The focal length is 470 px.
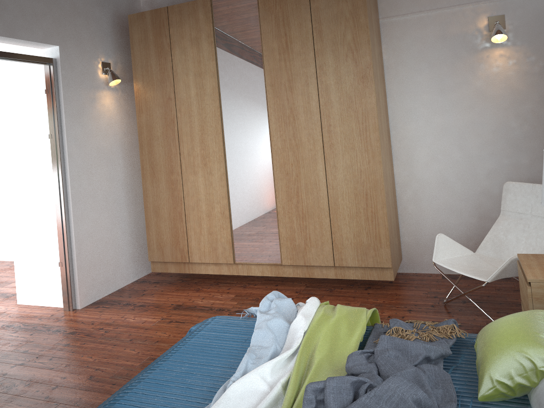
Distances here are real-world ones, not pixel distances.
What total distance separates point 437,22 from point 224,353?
119 inches

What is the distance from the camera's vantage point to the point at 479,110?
370 centimetres

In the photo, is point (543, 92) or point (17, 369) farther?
point (543, 92)

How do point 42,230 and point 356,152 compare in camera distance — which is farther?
point 42,230

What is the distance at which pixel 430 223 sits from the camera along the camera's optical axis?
4020mm

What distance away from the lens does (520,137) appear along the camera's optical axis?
3630 mm

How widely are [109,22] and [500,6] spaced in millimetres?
3471

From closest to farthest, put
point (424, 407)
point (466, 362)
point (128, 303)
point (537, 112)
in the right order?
point (424, 407), point (466, 362), point (537, 112), point (128, 303)

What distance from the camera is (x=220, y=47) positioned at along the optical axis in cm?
382

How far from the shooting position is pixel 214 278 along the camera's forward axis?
454cm

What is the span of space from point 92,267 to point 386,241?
2481mm

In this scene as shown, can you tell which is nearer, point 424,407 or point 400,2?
point 424,407

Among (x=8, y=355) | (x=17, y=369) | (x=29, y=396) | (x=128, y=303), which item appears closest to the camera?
(x=29, y=396)

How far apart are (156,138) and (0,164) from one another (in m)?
2.85

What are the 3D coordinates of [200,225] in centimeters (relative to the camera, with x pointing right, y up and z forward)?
(-63, -18, 417)

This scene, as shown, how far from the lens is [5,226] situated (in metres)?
5.96

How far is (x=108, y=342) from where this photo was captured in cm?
337

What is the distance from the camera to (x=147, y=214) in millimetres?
4368

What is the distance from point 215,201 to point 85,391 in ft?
5.73

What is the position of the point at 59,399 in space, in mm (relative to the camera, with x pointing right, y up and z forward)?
(-1132, -1023, 2709)

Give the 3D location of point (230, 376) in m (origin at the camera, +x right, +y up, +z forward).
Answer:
(-0.18, -0.72, 2.14)

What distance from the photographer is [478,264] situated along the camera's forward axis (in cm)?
329

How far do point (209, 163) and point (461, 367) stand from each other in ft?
8.49
